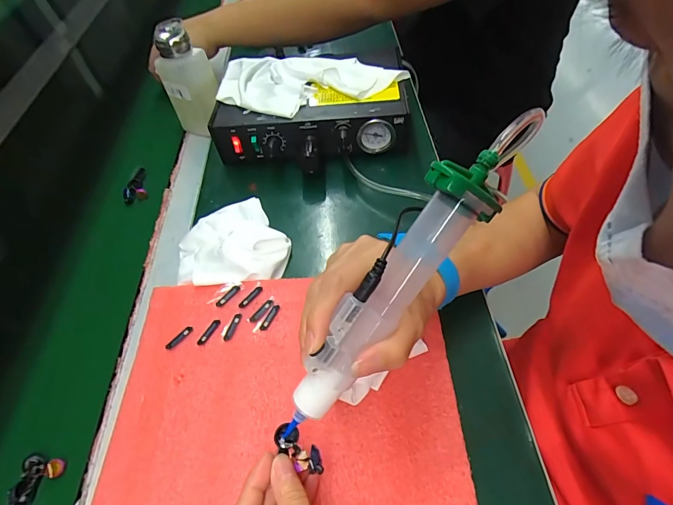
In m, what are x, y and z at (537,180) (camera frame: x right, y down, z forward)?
(0.500, -0.178, 0.958)

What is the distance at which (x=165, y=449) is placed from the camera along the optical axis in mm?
284

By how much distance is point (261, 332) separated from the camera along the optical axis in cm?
33.6

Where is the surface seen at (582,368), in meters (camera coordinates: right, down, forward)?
(0.175, 0.082, 0.270)

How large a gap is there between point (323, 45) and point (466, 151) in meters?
0.37

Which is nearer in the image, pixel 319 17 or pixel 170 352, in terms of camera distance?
pixel 170 352

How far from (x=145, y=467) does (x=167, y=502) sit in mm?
31

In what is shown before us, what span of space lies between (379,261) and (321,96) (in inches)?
12.64

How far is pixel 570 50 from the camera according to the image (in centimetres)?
79.3

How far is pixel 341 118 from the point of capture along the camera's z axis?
1.440 feet

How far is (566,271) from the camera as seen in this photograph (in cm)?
32.2

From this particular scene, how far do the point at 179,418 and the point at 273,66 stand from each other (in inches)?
16.19

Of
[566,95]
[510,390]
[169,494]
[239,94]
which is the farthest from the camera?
[566,95]

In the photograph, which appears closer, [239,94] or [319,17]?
[239,94]

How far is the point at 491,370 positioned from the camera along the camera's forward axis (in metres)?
0.31

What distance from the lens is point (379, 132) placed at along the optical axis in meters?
0.46

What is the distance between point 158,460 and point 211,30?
532mm

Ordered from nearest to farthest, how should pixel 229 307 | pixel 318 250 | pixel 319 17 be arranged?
pixel 229 307 < pixel 318 250 < pixel 319 17

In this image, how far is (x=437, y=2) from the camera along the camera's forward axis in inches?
21.04

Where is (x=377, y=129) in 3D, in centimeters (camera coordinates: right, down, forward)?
(4.8, -14.4, 45.2)

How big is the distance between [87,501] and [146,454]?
0.05 metres

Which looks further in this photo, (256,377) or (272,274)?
(272,274)

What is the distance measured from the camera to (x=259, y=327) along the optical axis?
0.34 meters
